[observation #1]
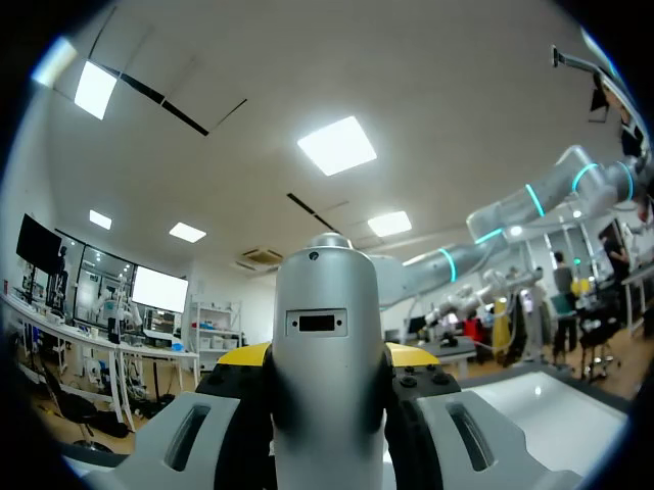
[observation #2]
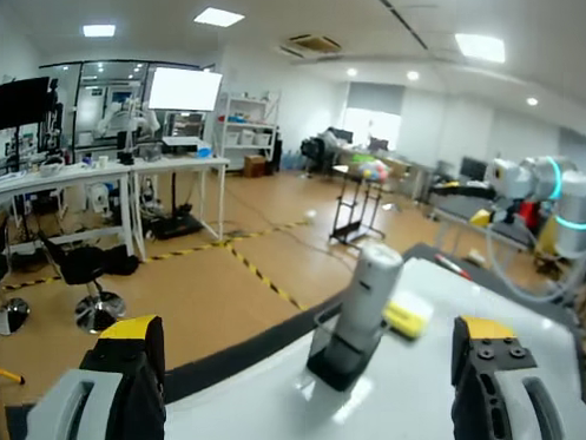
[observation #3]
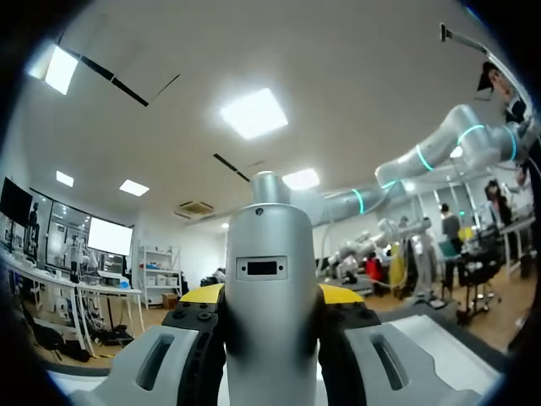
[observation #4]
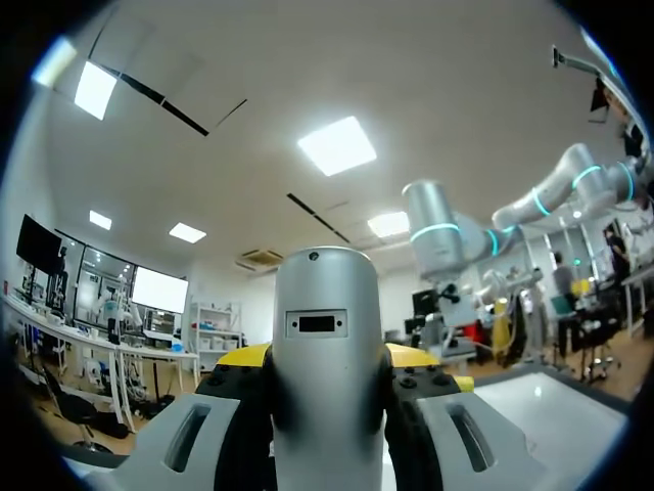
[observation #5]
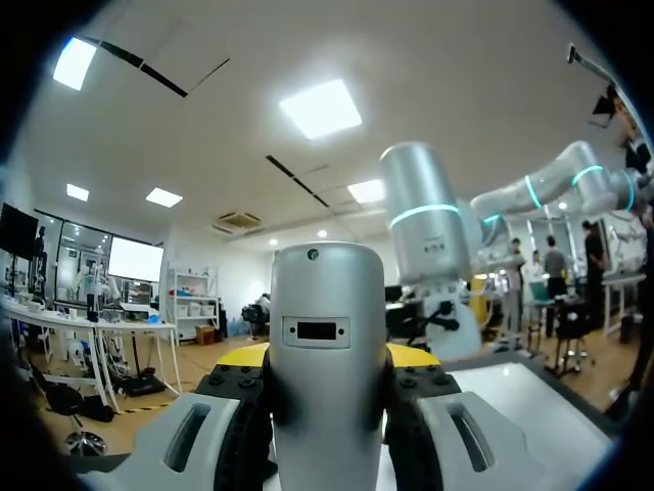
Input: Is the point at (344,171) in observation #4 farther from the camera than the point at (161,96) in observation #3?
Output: yes
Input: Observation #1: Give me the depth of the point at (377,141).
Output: approx. 6.3 feet
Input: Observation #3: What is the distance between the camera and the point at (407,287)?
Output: approx. 9.5 feet
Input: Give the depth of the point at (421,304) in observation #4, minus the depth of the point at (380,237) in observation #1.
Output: -11.8 feet
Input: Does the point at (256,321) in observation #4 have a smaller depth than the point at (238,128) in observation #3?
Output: no
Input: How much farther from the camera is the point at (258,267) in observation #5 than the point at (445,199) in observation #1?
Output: 9.7 feet
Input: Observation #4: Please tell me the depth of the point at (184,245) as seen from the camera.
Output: approx. 11.8 feet
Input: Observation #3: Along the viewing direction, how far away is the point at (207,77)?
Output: approx. 4.3 feet
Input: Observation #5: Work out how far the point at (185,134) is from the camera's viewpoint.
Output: approx. 5.4 feet
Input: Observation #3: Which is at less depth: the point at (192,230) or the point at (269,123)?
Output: the point at (269,123)
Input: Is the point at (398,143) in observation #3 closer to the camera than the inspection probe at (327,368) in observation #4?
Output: no
